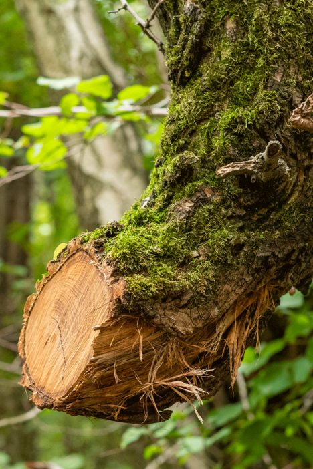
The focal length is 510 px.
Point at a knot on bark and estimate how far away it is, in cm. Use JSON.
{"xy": [259, 166], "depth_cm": 60.9}
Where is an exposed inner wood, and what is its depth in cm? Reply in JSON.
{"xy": [118, 347], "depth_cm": 59.3}
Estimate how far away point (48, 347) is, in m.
0.645
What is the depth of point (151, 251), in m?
0.613
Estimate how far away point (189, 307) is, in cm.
60.2
